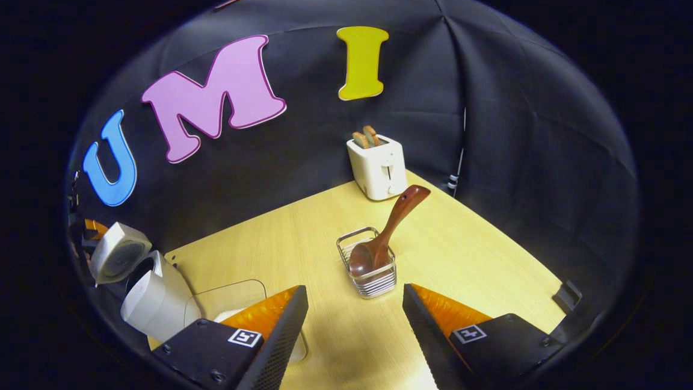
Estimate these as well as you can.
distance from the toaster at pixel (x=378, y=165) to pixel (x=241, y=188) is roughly sixteen inches
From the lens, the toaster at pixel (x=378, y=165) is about nineteen inches away.
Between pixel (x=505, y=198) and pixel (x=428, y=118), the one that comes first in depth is pixel (x=505, y=198).
